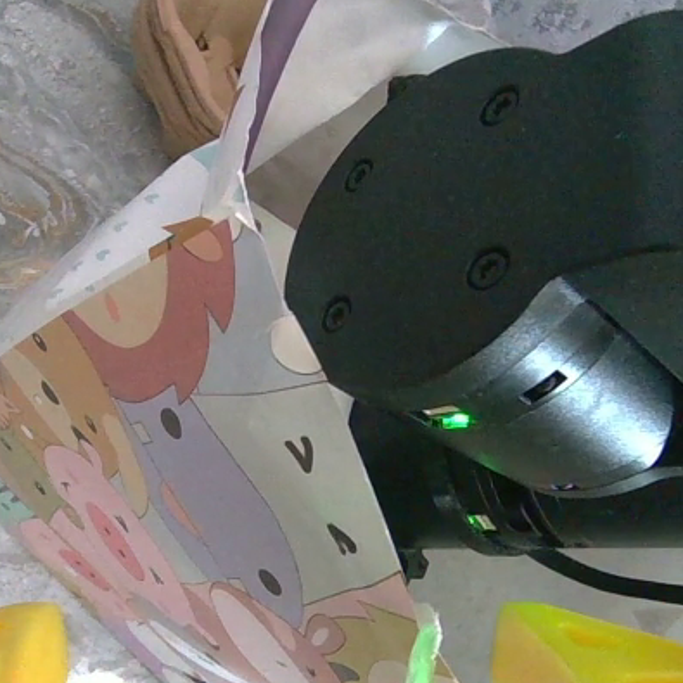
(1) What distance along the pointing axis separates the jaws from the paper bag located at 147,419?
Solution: 0.063 m.
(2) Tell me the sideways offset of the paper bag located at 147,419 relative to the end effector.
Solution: Close to 0.029 m to the left.
